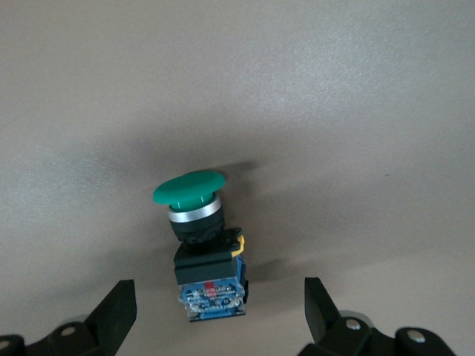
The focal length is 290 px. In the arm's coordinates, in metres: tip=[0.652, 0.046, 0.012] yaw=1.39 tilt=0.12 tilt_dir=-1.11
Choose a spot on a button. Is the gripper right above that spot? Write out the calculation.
Button: at (200, 245)
Spot straight below the gripper: (220, 283)
Gap right in the picture ≈ -0.009 m
Gap up in the picture ≈ 0.026 m
Picture right, in the arm's axes = (cos(yaw), sin(yaw)) = (cos(1.39), sin(1.39)) = (0.180, 0.984)
Picture up, in the arm's axes = (-sin(yaw), cos(yaw)) = (-0.984, 0.180)
Move = gap right · picture right + gap up · picture up = -0.009 · (0.180, 0.984) + 0.026 · (-0.984, 0.180) = (-0.027, -0.004) m
Goal = tip + move = (0.652, 0.046) + (-0.027, -0.004) = (0.625, 0.042) m
Distance to move = √((-0.027)² + (-0.004)²) = 0.027 m
Lined up (within 0.02 m)? 0.027 ≥ 0.02, so no
